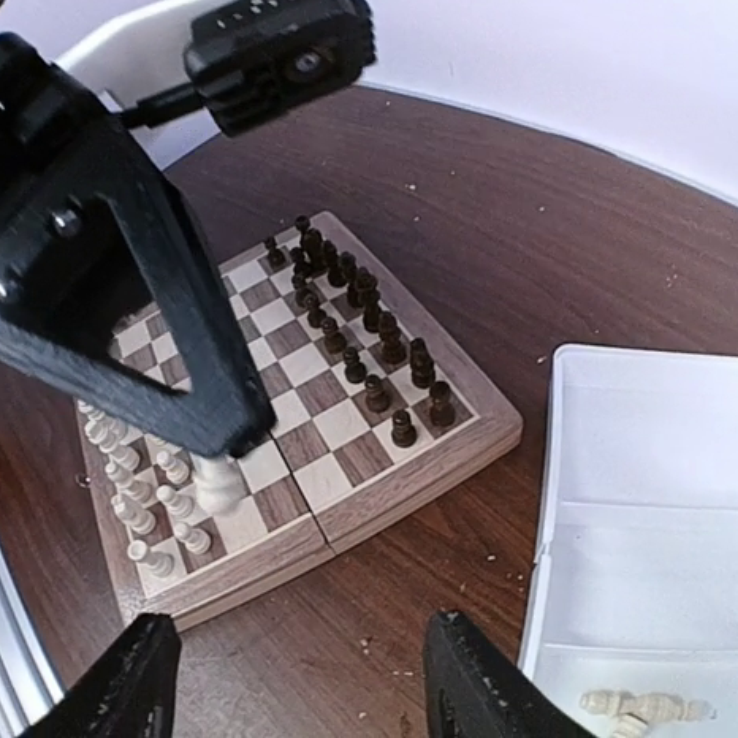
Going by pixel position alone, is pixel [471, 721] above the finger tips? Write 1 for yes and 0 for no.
0.

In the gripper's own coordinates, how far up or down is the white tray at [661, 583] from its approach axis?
The gripper should go 131 mm down.

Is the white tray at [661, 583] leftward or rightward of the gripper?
Looks like right.

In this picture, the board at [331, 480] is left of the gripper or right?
For the board at [331, 480], it's right.

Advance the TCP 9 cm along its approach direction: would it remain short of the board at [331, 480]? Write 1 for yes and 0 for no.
1

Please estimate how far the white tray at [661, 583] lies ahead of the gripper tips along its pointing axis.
The white tray at [661, 583] is 105 mm ahead.

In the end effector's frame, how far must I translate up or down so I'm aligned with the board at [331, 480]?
You'd move 117 mm down.

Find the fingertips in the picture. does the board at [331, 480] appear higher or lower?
The board at [331, 480] is higher in the picture.

